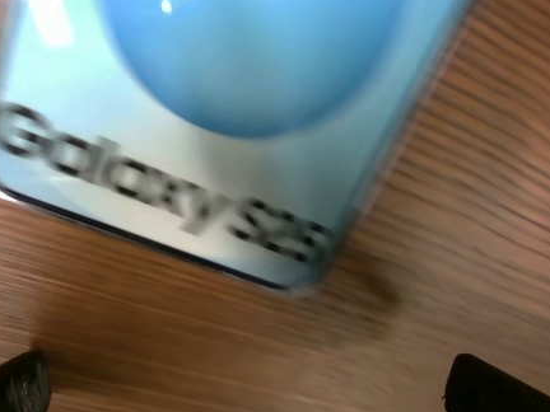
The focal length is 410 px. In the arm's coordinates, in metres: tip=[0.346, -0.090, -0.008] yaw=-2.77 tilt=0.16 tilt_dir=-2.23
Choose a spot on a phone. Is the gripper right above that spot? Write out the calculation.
Phone: pixel (192, 117)
Spot straight below the gripper: (245, 351)
Gap right in the image ≈ -0.011 m
Gap up in the image ≈ 0.057 m
Image right, in the arm's axes = (cos(yaw), sin(yaw)) = (cos(-2.77), sin(-2.77)) = (-0.932, -0.363)
Image up, in the arm's axes = (-sin(yaw), cos(yaw)) = (0.363, -0.932)
Move = gap right × image right + gap up × image up = -0.011 × (-0.932, -0.363) + 0.057 × (0.363, -0.932) = (0.031, -0.049) m
Goal = tip + move = (0.346, -0.090) + (0.031, -0.049) = (0.377, -0.139) m
Length of the move = √(0.031² + (-0.049)²) = 0.058 m
Lined up (within 0.02 m)? 0.058 ≥ 0.02, so no
